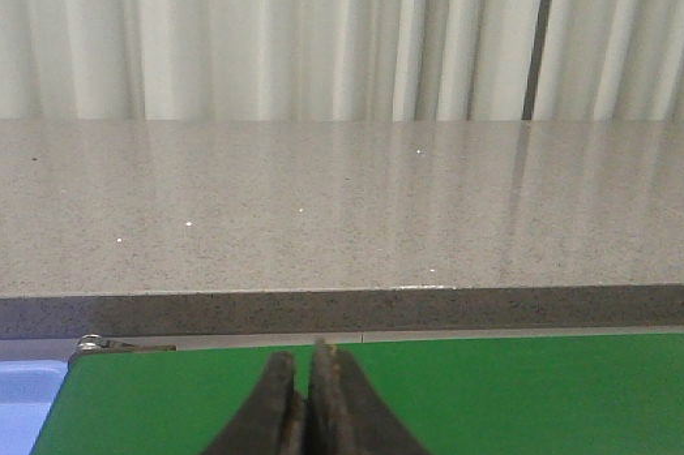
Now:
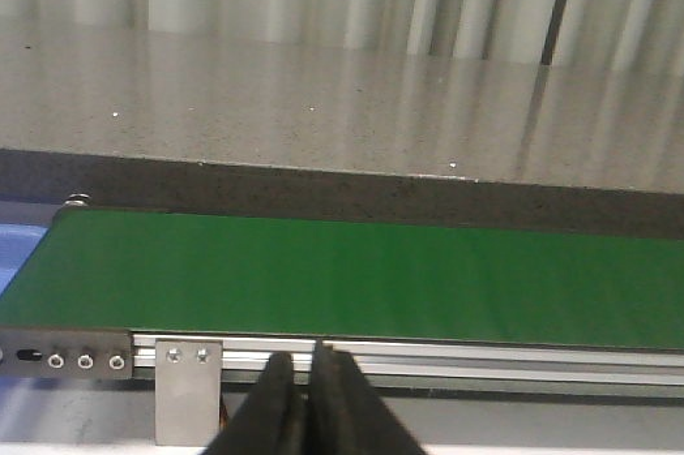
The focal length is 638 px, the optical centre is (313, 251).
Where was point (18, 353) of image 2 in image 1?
out of view
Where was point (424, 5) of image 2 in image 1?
[406, 76]
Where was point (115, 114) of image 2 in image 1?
[119, 239]
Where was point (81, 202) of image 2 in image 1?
[92, 345]
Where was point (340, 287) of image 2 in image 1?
hidden
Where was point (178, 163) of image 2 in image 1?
[179, 296]
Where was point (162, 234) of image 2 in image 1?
[167, 376]
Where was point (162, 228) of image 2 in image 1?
[167, 369]
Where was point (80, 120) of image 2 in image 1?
[87, 253]
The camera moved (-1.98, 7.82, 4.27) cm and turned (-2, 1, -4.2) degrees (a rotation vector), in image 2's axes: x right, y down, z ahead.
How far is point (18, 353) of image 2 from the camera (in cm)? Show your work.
In image 1: out of view, so can't triangulate
Depth ≈ 31.9 cm
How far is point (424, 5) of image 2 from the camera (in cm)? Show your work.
In image 1: (406, 76)
Lens distortion: small
Without the rotation = (406, 76) rotated by (2, -1, 4.2) degrees = (409, 59)
Parallax in y = 59 - 5 = 54 px
Pixels from centre = 59 - 251 = -192 px
Depth = (focal length * move down - pixels from centre * move ahead) / parallax = (638 * 7.82 - (-192) * 4.27) / 54 = (4989.16 - (-819.84)) / 54 = 5809 / 54 = 107.6 cm
